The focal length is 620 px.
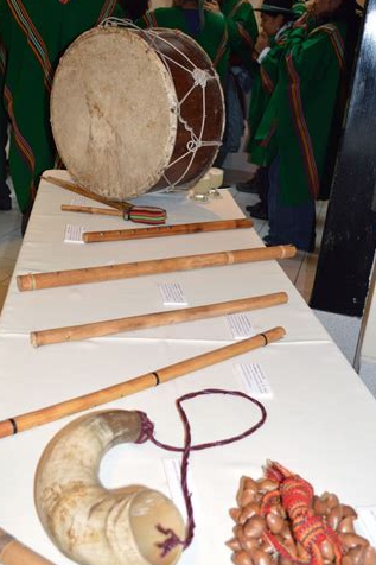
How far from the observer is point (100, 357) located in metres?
1.30

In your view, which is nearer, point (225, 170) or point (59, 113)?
point (59, 113)

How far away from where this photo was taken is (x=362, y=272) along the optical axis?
2298 millimetres

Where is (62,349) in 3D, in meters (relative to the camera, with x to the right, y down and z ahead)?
(-0.26, 0.14, 1.31)

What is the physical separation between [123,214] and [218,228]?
0.33 m

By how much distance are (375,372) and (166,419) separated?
1238 millimetres

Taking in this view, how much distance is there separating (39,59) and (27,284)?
7.27ft

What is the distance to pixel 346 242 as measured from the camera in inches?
89.7

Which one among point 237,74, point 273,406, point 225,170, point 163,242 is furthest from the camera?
point 225,170

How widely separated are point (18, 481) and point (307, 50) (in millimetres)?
3301

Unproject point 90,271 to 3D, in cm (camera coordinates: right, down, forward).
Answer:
(-25, -3, 162)

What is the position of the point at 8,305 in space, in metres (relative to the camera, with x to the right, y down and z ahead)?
(-0.41, 0.05, 1.45)

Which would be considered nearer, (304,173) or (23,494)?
(23,494)

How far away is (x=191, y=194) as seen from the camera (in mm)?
2446

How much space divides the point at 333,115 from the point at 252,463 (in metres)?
3.19

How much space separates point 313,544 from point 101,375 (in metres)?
0.54

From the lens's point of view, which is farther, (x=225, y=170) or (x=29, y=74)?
(x=225, y=170)

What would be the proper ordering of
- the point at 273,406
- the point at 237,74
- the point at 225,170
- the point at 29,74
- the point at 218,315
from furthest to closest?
the point at 225,170 > the point at 237,74 > the point at 29,74 > the point at 218,315 > the point at 273,406

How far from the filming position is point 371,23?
1982mm

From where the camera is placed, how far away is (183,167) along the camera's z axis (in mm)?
2100

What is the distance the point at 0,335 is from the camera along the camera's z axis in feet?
4.34

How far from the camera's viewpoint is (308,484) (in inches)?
37.2

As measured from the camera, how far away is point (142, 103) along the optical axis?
1970mm
